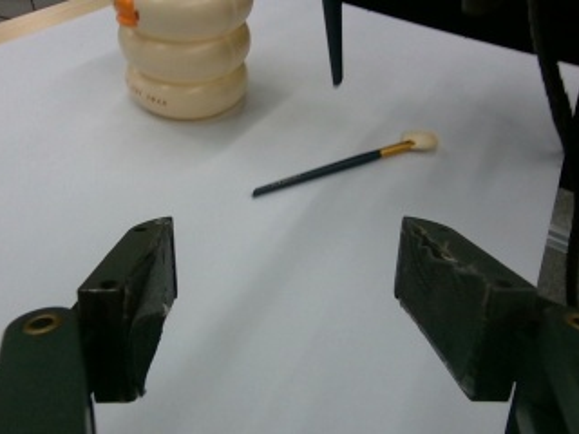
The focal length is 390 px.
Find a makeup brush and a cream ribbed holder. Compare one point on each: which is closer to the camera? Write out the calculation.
Makeup brush: at (418, 140), depth ≈ 31.2 cm
Cream ribbed holder: at (183, 37), depth ≈ 26.3 cm
Comparison: 26.3 < 31.2
Closer to the camera: cream ribbed holder
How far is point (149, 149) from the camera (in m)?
0.294
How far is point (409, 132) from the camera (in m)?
0.318
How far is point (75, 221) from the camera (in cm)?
24.2
